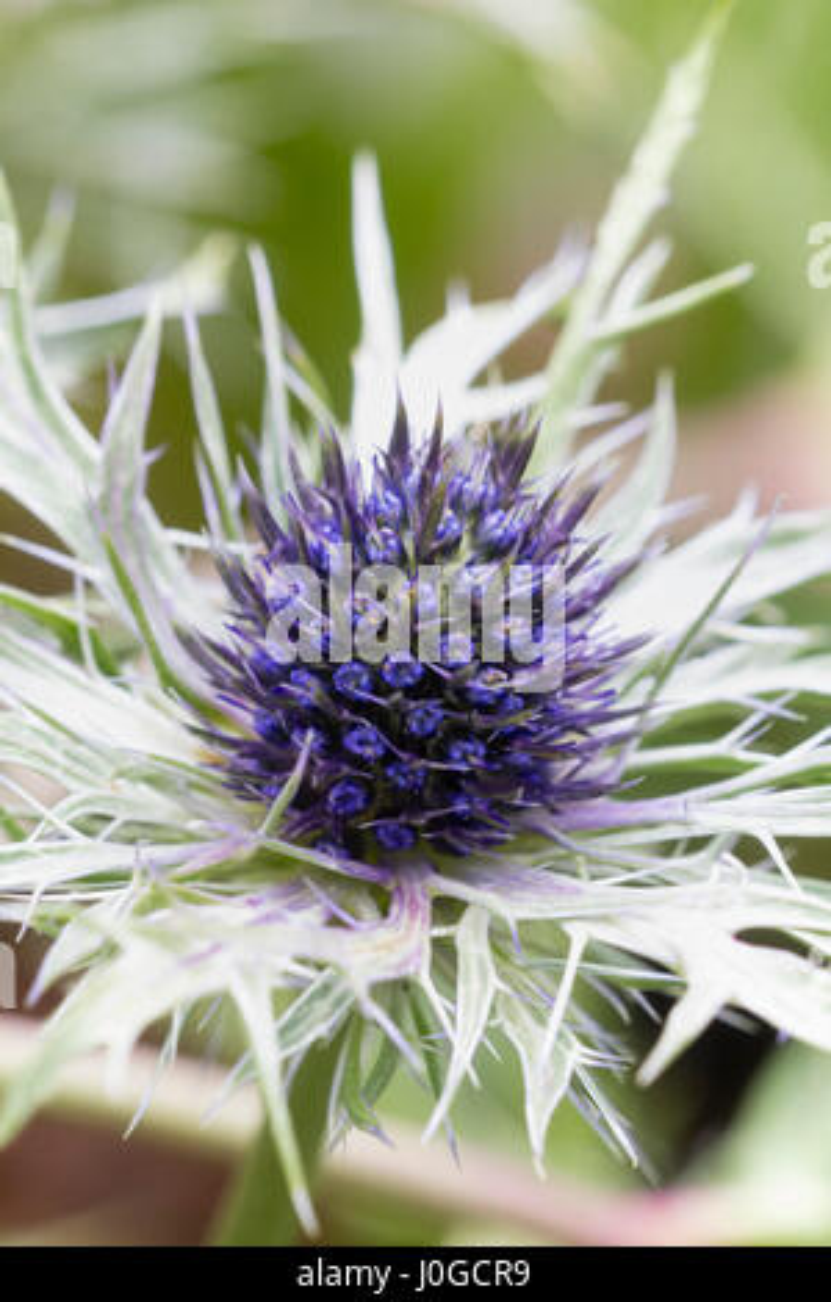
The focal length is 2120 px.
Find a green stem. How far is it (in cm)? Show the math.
Position in the image: (264, 1167)
Endpoints: (239, 1245), (339, 1037)
Apparent size = √((339 - 239)² + (1245 - 1037)²) = 231 px
Actual size ≈ 1.1 cm
Depth = focal length · actual size / apparent size = 2120 · 1.1 / 231 = 10.1 cm
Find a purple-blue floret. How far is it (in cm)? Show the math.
Position in the image: (416, 707)
Endpoints: (361, 857), (494, 436)
Apparent size = √((494 - 361)² + (857 - 436)²) = 442 px
Actual size ≈ 2.1 cm
Depth = focal length · actual size / apparent size = 2120 · 2.1 / 442 = 10.1 cm
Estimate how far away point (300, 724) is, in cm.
9.9
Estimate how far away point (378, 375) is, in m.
0.113
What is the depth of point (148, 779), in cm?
9.9
